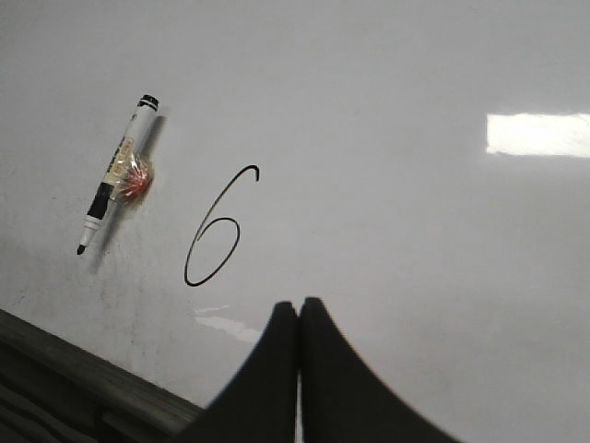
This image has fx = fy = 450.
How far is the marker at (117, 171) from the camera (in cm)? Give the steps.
Real size: about 14.0 cm
Opposite edges: (79, 253), (153, 97)
Size in pixels = sqrt((153 - 79)^2 + (253 - 97)^2) = 173 px
Depth = focal length * real size / size in pixels = 450 * 14.0 / 173 = 36.4 cm
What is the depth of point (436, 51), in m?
0.29
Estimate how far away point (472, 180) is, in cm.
24.9
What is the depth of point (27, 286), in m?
0.41
